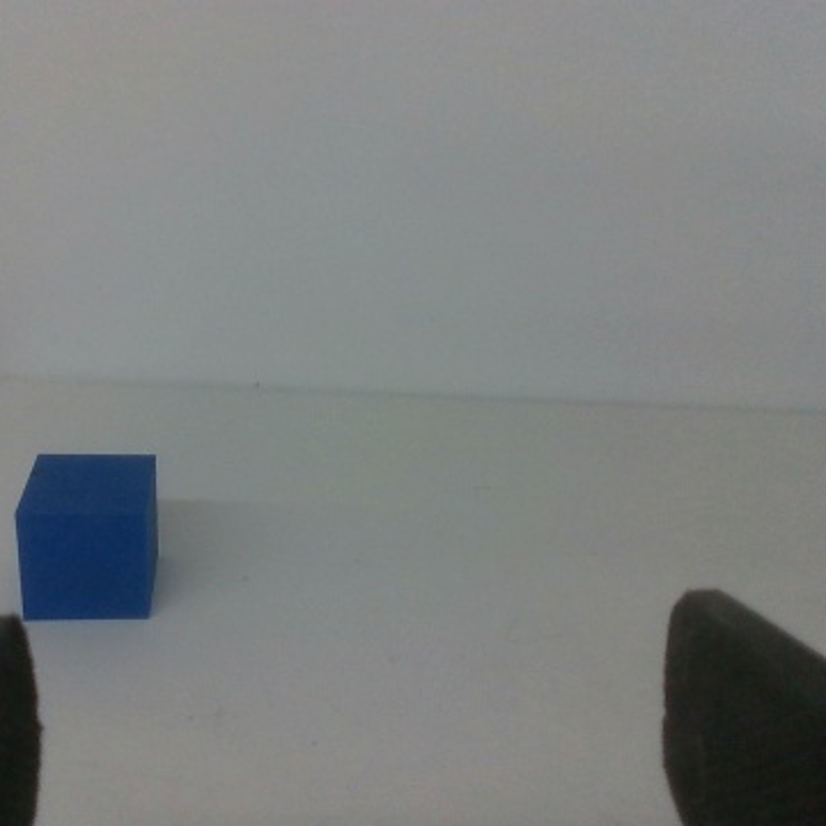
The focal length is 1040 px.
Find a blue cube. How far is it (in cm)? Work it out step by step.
Pixel: (88, 503)
Edge pixels: (87, 455), (87, 618)
Size in pixels = 618 - 455 = 163 px
True size ≈ 7.1 cm
Distance = focal length · true size / size in pixels = 1040 · 7.1 / 163 = 45.3 cm
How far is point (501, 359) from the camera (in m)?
0.65
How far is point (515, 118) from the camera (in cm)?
58.3
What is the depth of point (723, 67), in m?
0.57
